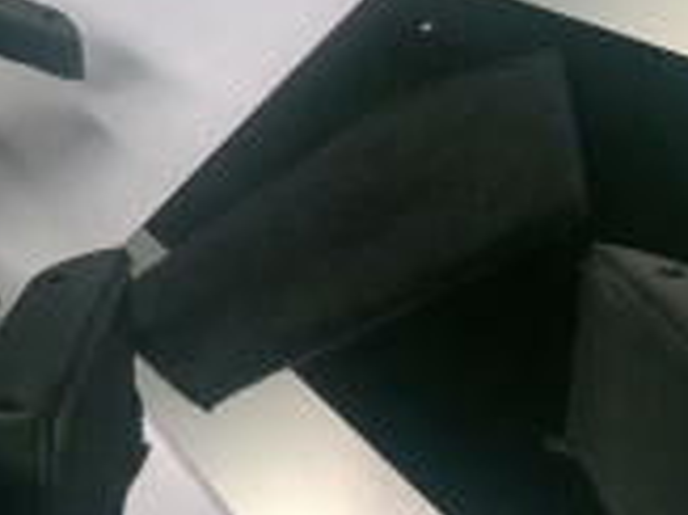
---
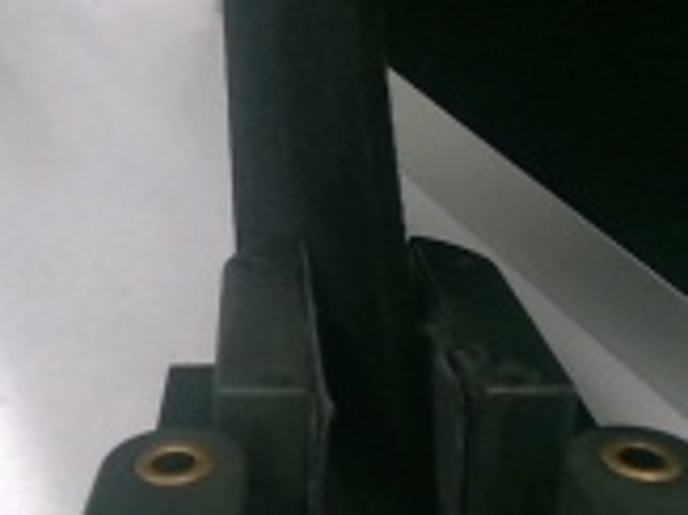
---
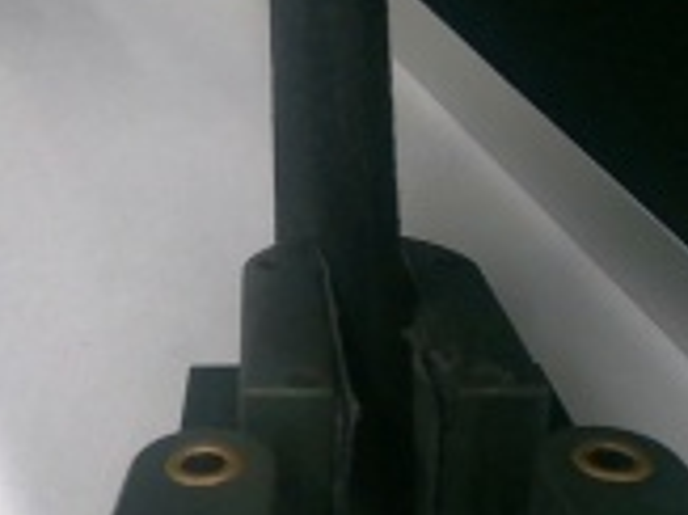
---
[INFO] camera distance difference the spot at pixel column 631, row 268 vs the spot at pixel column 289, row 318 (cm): 6.5
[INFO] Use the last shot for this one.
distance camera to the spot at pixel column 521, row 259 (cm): 16.2
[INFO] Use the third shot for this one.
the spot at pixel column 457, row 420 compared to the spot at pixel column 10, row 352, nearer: spot at pixel column 457, row 420
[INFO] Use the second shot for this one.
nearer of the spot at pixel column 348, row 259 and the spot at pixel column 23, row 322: spot at pixel column 348, row 259
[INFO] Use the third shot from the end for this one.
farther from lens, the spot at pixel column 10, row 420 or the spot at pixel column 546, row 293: spot at pixel column 546, row 293
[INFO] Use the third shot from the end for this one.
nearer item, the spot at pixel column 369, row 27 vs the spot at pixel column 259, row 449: spot at pixel column 259, row 449
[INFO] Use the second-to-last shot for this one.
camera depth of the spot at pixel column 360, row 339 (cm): 8.9
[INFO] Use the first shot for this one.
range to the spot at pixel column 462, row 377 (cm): 17.6
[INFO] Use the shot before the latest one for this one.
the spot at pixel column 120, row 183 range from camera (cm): 18.5
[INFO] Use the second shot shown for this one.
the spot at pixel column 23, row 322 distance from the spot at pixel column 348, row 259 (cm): 9.6
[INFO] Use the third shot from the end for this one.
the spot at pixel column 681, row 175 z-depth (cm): 17.9
